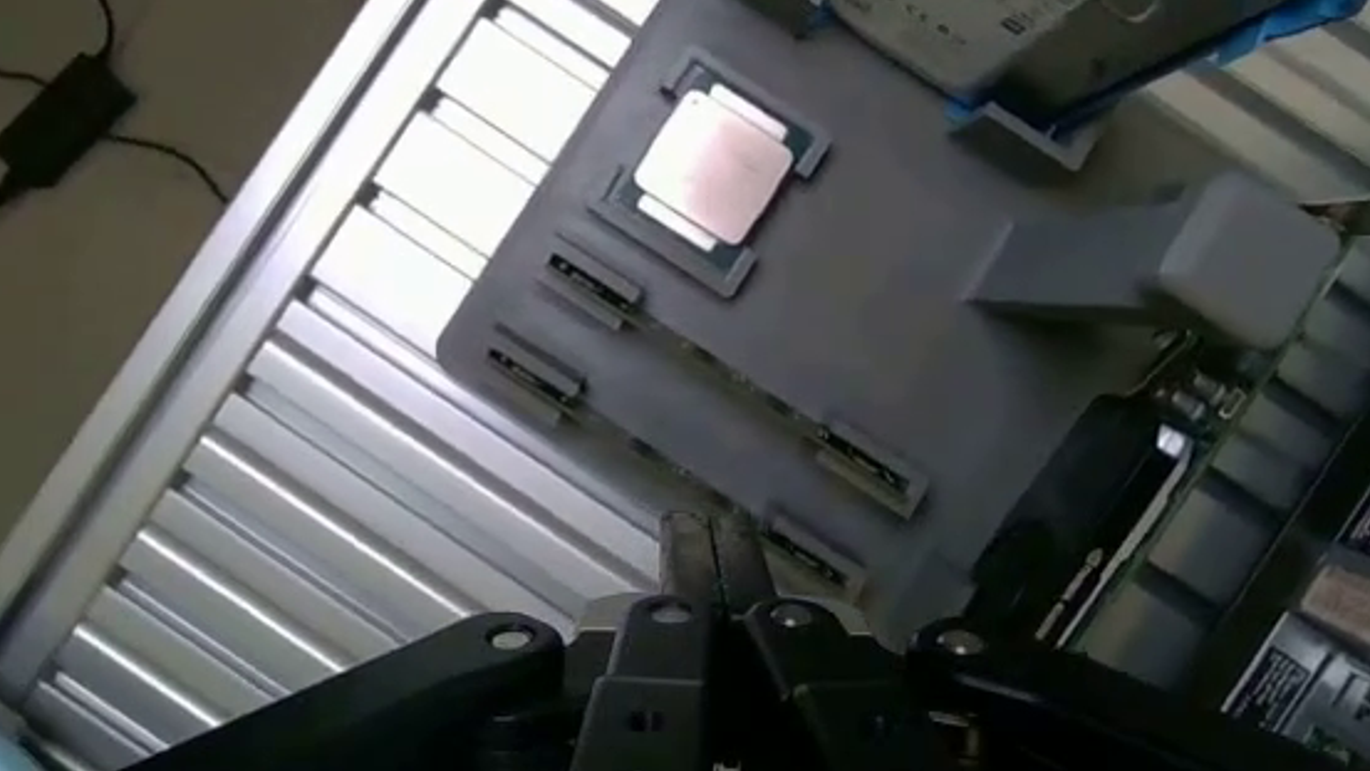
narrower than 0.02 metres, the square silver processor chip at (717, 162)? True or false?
False
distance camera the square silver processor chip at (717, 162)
320 millimetres
